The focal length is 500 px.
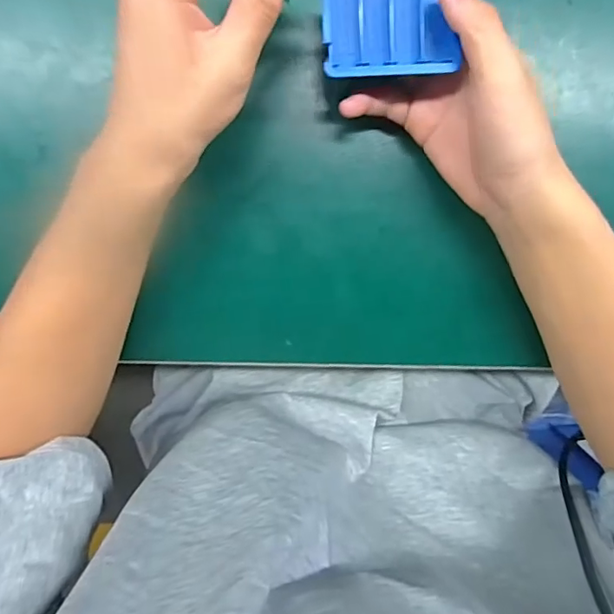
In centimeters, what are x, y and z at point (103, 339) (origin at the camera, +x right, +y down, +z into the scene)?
(-11.5, 1.5, 29.8)

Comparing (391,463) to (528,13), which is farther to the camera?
(391,463)

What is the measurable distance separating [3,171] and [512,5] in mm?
342

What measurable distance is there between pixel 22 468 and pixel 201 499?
9.2 cm

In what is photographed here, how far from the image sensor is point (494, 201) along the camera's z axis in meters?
0.262

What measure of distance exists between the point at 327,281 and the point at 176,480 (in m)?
0.147

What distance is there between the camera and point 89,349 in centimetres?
28.7

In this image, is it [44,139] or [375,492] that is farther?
[375,492]

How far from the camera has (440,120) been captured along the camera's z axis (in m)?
0.276

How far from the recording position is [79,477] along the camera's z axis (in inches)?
11.47

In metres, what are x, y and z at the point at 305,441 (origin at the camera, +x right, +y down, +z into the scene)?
(0.001, 0.086, 0.350)

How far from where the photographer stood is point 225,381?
445 mm

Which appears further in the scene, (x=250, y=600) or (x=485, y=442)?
(x=485, y=442)

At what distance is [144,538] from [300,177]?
216 millimetres

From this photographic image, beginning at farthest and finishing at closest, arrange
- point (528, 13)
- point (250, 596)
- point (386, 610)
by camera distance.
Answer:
point (528, 13) → point (386, 610) → point (250, 596)

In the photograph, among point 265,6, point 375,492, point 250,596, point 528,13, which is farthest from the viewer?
point 375,492

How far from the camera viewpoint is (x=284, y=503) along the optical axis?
0.926 feet

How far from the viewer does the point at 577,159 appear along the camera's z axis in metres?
0.317

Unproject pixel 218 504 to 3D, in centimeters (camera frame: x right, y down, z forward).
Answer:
(-4.6, 10.2, 28.9)

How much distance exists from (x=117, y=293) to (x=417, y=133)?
0.645 feet

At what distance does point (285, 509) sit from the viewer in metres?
0.278

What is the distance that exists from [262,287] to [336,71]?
0.479ft

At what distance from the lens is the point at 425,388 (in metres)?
0.468
